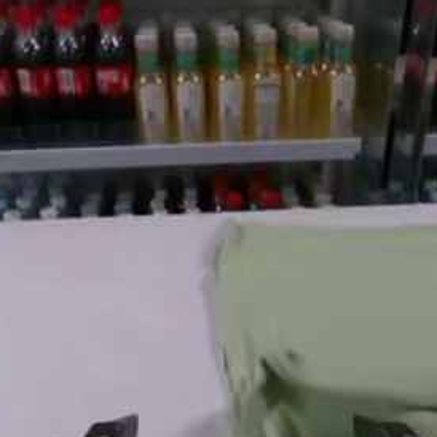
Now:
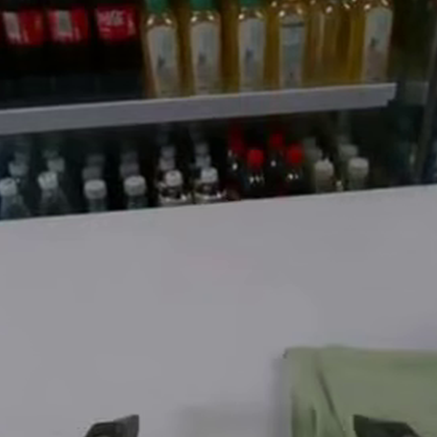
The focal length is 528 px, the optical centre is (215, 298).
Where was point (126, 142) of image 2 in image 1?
[123, 184]
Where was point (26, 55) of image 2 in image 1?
[35, 104]
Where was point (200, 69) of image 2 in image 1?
[185, 121]
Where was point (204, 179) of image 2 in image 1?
hidden
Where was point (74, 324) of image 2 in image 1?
[20, 290]
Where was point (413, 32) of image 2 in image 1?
[373, 95]
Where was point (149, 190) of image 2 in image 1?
hidden
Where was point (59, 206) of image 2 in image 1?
hidden
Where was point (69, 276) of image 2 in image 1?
[25, 260]
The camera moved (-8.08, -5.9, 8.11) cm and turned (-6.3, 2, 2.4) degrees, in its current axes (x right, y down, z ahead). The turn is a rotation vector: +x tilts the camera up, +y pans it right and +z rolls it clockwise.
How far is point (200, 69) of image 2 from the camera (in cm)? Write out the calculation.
In image 1: (185, 121)
Lens distortion: small
With the camera's turn undone = (185, 121) rotated by (6.3, -2, -2.4) degrees = (156, 55)
Parallax in x = 156 − 200 = -44 px
Pixels from centre = 156 − 215 = -59 px
Depth = (focal length × move right − pixels from centre × move ahead) / parallax = (528 × (-8.08) − (-59) × 8.11) / (-44) = (-4266.24 − (-478.49)) / (-44) = -3787.75 / (-44) = 86.1 cm
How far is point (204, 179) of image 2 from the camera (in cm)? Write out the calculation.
In image 1: hidden, so can't triangulate
Depth ≈ 97.7 cm
